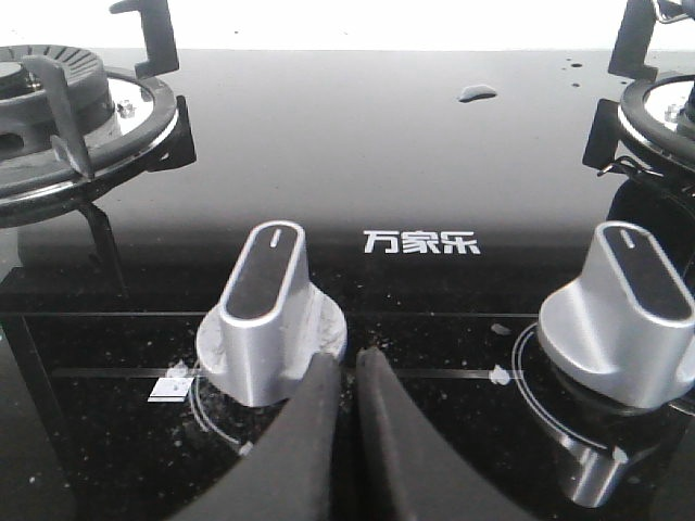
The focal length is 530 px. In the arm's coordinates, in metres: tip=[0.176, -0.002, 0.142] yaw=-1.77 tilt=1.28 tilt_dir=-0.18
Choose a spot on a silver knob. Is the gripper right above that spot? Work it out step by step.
Silver knob: at (268, 315)
Where the gripper would land: (348, 473)
Gap right in the image ≈ -0.018 m
Gap up in the image ≈ 0.017 m
Image right, in the arm's axes = (cos(yaw), sin(yaw)) = (cos(-1.77), sin(-1.77)) = (-0.198, -0.980)
Image up, in the arm's axes = (-sin(yaw), cos(yaw)) = (0.980, -0.198)
Move = gap right × image right + gap up × image up = -0.018 × (-0.198, -0.980) + 0.017 × (0.980, -0.198) = (0.020, 0.014) m
Target = tip + move = (0.176, -0.002) + (0.020, 0.014) = (0.196, 0.012) m
Length of the move = √(0.020² + 0.014²) = 0.024 m
Lined up (within 0.02 m)? 0.024 ≥ 0.02, so no
